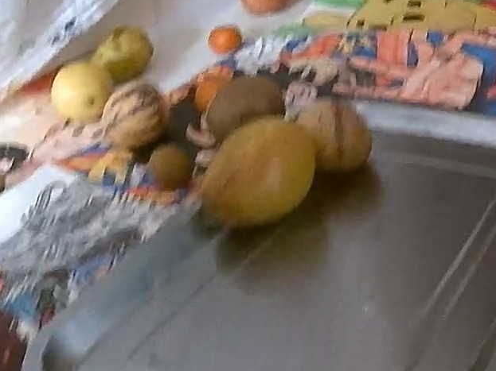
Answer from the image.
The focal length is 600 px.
**Question:** Looking at this photo, what's the depth of the kiwi at 246,98? I need it in mm. Tell me briefly.
**Answer:** 371mm.

**Question:** How far should the jaws open to grab the round brown fruit at 259,174? I need it in mm. Answer in a sentence.
**Answer:** It measures about 54mm.

**Question:** Estimate the true distance between the kiwi at 246,98 and the round brown fruit at 259,174. I need it in mm. Answer in a sentence.
**Answer:** My estimate is 89mm.

**Question:** The round brown fruit at 259,174 — depth? I need it in mm. Answer in a sentence.
**Answer:** The round brown fruit at 259,174 sits about 306mm away.

